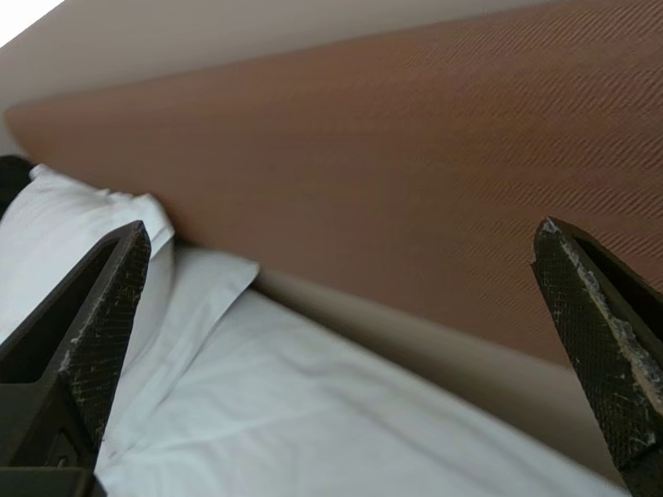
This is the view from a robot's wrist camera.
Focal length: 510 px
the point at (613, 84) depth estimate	21.2 cm
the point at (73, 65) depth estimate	76.1 cm
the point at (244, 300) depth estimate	96.4 cm
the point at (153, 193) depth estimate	78.8 cm
